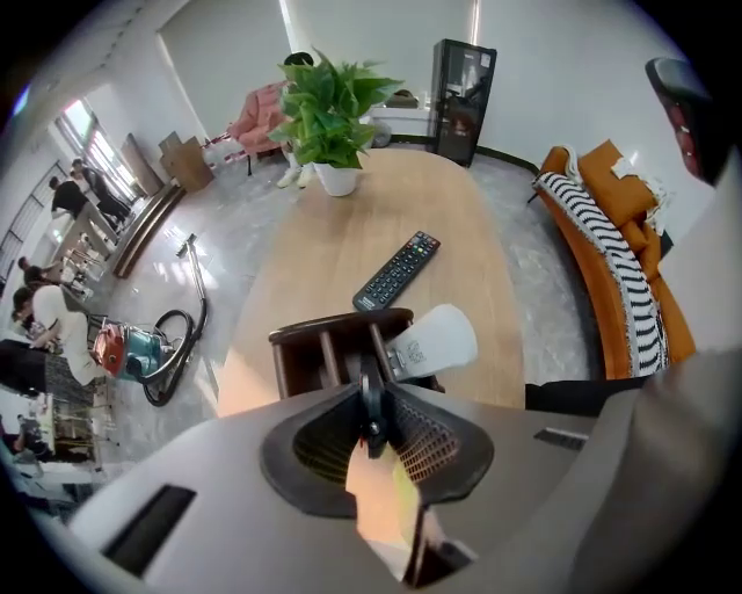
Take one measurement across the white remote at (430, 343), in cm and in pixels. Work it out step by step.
Real size ≈ 5.0 cm
Opposite edges: (422, 316), (439, 371)
Size in the image = √((439 - 422)² + (371 - 316)²) = 58 px
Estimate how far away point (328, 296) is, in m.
0.293
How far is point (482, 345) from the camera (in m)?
0.242
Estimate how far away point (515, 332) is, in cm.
24.5
